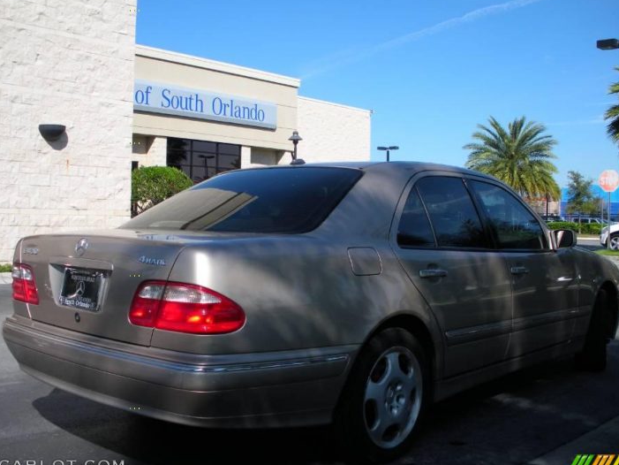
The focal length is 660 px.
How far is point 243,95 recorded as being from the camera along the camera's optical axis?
2721 cm

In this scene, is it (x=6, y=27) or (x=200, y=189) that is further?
(x=6, y=27)

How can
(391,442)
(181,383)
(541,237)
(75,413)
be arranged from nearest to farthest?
(181,383), (391,442), (75,413), (541,237)

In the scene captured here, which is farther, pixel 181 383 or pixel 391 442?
pixel 391 442

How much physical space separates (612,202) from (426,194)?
262 ft

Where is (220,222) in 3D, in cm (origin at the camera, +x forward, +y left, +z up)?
(369, 50, 6)

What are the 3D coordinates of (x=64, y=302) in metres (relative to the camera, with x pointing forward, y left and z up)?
(3.39, 1.25, -0.36)

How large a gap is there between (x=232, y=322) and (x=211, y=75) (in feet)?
80.4

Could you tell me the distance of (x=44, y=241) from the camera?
3.61 metres

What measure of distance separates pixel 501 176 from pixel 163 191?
24791 mm

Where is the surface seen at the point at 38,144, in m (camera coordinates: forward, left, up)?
(14.11, 5.77, 1.87)

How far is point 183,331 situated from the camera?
9.29 feet

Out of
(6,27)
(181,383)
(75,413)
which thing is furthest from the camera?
(6,27)

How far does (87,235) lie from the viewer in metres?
3.43

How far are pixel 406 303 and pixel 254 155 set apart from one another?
84.8 feet

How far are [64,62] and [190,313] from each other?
43.7 feet

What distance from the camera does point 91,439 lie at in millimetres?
3712

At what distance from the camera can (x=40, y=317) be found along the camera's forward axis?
3.55m

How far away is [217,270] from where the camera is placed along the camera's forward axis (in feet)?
9.38

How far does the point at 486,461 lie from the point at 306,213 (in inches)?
64.2

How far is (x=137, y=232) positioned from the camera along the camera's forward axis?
142 inches

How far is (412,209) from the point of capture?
3901mm
